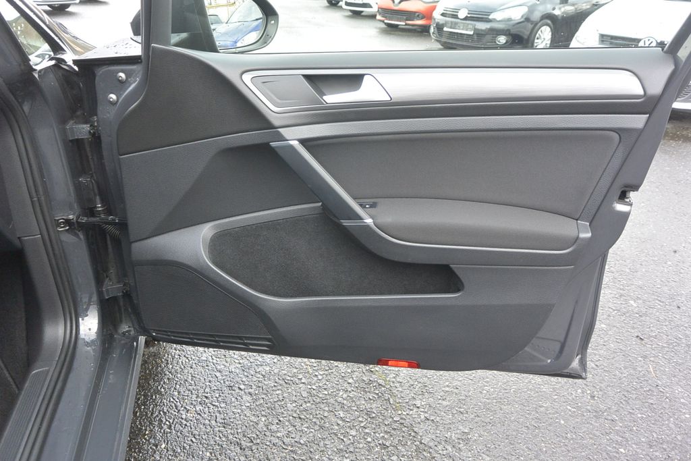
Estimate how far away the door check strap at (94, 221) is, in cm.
113.4
